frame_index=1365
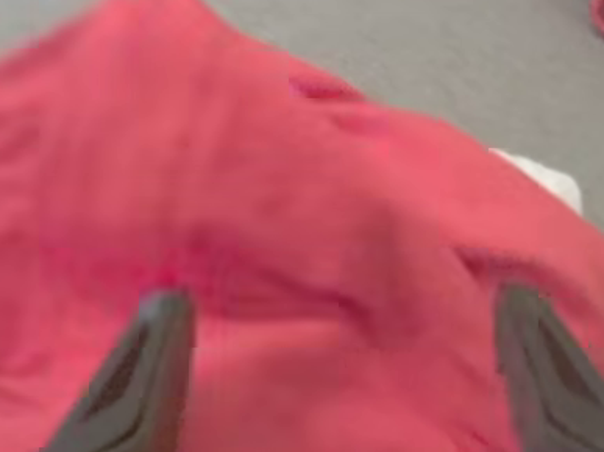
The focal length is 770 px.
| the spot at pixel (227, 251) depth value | 12.1 cm. |
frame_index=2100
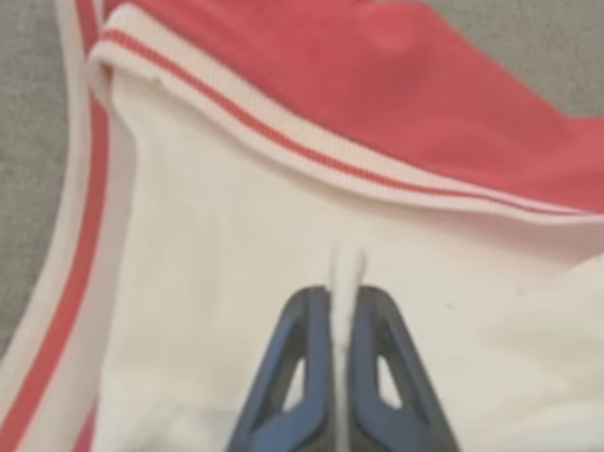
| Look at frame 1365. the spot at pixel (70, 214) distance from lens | 12.5 cm. |
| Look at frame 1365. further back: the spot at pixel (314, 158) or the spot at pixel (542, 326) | The spot at pixel (314, 158). |
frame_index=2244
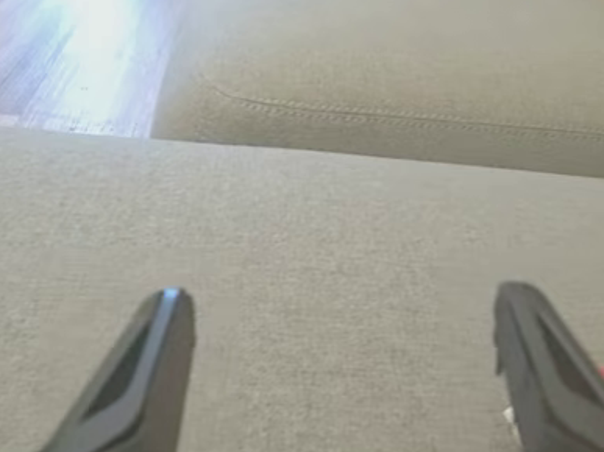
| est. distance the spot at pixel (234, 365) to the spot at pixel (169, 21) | 164.1 cm. |
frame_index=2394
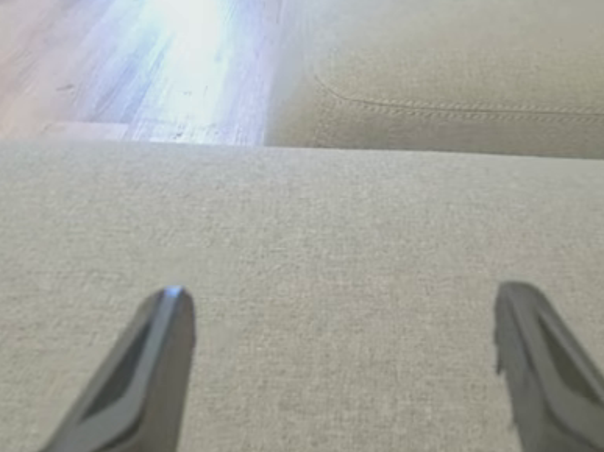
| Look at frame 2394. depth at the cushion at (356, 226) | 35.5 cm. |
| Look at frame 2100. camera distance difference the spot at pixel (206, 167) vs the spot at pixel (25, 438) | 2.3 cm. |
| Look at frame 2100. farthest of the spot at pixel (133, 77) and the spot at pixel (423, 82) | The spot at pixel (423, 82). |
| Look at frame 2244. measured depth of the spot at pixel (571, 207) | 40.6 cm. |
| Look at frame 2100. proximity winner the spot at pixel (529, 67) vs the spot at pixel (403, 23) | The spot at pixel (403, 23). |
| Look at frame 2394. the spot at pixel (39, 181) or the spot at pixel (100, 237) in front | The spot at pixel (100, 237). |
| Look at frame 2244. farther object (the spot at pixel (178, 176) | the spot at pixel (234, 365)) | The spot at pixel (178, 176). |
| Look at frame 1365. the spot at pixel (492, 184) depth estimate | 13.5 cm. |
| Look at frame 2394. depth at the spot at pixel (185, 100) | 140.9 cm. |
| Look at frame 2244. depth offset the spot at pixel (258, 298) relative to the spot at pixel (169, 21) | -149.3 cm. |
